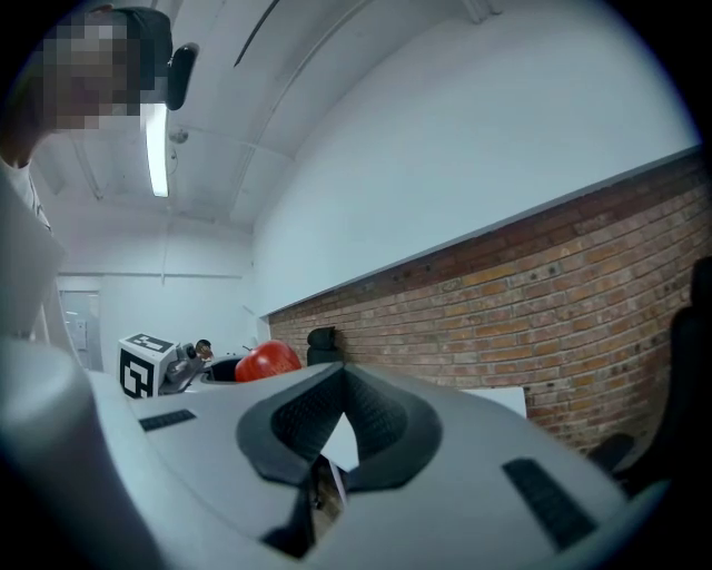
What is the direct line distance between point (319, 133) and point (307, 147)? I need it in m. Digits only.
0.21
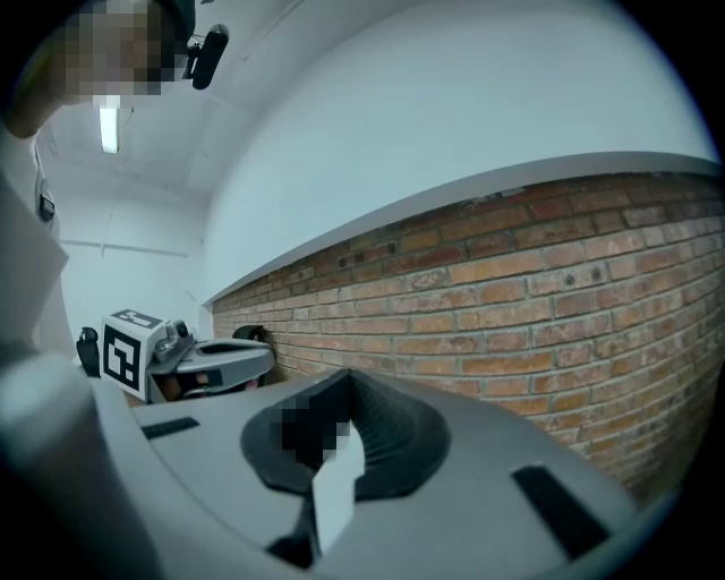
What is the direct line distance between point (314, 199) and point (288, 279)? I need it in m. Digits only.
0.42
